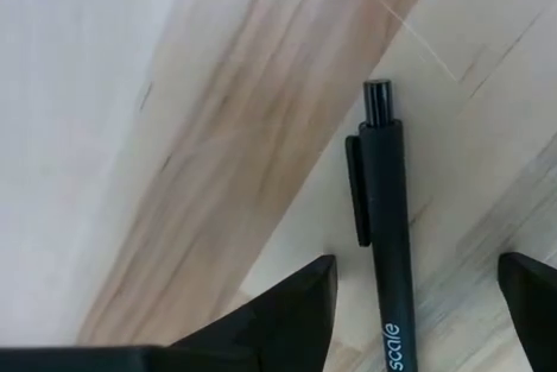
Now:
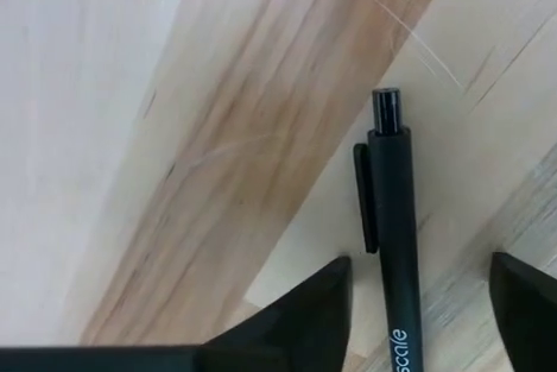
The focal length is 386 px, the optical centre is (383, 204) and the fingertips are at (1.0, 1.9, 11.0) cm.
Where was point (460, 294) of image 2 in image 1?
[455, 288]
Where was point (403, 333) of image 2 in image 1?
[395, 327]
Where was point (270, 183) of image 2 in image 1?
[265, 173]
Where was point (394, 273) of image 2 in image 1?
[387, 267]
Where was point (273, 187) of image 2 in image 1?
[268, 177]
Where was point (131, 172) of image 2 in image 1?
[126, 162]
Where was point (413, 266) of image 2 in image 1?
[406, 260]
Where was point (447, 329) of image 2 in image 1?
[442, 325]
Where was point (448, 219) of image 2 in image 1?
[442, 213]
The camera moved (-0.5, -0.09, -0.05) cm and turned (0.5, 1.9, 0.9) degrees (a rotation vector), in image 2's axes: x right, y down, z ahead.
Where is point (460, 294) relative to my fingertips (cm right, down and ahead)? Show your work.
Same point in image 1: (455, 288)
Lens distortion: small
Corrected for the turn = (455, 288) rotated by (-0.5, -1.9, -0.9) degrees = (443, 290)
Disparity in x = 443 - 460 = -17 px
Pixels from centre = 443 - 383 = 60 px
Depth = (focal length × move right - pixels from centre × move ahead) / disparity = (386 × (-0.5) - 60 × (-0.05)) / (-17) = (-193 - (-3)) / (-17) = -190 / (-17) = 11.2 cm
Right of the camera = (x - centre x) × depth / focal length = (460 - 383) × 11.2 / 386 = 2.2 cm
Down from the camera = (y - centre y) × depth / focal length = (294 - 204) × 11.2 / 386 = 2.6 cm
Offset = (right, down, depth) - fingertips = (2.2, 2.6, 11.2) - (1.0, 1.9, 11.0) = (1.2, 0.7, 0.2) cm
Would closing now pinch that exact spot? yes
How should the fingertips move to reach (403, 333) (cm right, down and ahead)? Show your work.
Same point in image 1: (395, 327)
Lens distortion: small
Corrected for the turn = (395, 327) rotated by (-0.5, -1.9, -0.9) degrees = (384, 331)
Disparity in x = 384 - 403 = -19 px
Pixels from centre = 384 - 383 = 1 px
Depth = (focal length × move right - pixels from centre × move ahead) / disparity = (386 × (-0.5) - 1 × (-0.05)) / (-19) = (-193 - (-0.05)) / (-19) = -192.95 / (-19) = 10.2 cm
Right of the camera = (x - centre x) × depth / focal length = (403 - 383) × 10.2 / 386 = 0.5 cm
Down from the camera = (y - centre y) × depth / focal length = (333 - 204) × 10.2 / 386 = 3.4 cm
Offset = (right, down, depth) - fingertips = (0.5, 3.4, 10.2) - (1.0, 1.9, 11.0) = (-0.5, 1.5, -0.8) cm
Would closing now pinch that exact spot? maybe
